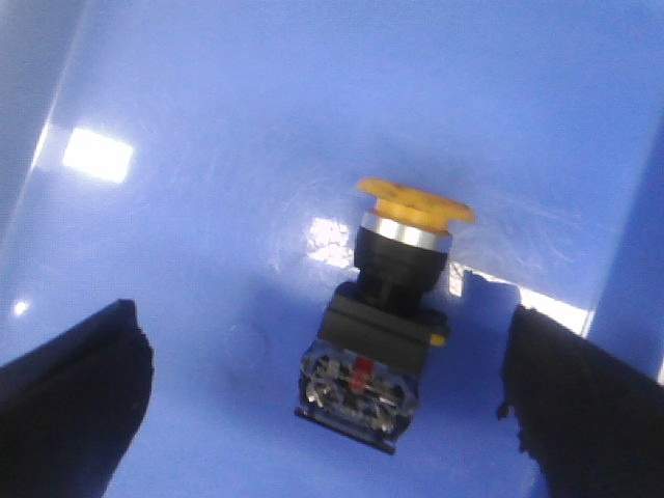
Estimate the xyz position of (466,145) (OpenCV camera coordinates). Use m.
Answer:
(0.048, -0.029, 0.185)

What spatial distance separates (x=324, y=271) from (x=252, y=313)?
3.2 cm

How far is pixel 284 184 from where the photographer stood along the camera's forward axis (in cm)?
18.8

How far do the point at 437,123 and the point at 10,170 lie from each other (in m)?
0.160

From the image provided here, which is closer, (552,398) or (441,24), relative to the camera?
(552,398)

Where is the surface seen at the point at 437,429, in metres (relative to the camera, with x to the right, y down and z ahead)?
(0.037, 0.072, 0.182)

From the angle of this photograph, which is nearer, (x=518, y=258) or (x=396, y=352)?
(x=396, y=352)

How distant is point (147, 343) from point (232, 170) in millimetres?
104

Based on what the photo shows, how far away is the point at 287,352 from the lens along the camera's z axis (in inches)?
7.45

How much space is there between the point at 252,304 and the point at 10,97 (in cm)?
11.4

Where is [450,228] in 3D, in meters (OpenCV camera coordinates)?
(0.043, 0.001, 0.185)

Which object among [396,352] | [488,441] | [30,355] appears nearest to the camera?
[30,355]

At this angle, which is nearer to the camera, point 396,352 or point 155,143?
point 396,352

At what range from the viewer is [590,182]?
0.177m

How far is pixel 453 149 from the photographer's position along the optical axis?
18.5cm

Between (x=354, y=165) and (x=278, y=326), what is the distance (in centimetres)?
6.6

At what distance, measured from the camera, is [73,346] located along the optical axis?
3.04 inches

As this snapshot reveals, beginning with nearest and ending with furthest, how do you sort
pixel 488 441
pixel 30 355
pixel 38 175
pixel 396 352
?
pixel 30 355
pixel 396 352
pixel 488 441
pixel 38 175

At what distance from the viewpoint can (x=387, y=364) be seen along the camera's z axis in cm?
15.5

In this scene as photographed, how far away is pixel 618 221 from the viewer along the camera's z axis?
0.172 meters

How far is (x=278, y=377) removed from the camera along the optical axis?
0.623 ft

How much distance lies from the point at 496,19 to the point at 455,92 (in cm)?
3.0

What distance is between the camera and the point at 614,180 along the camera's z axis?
175 mm
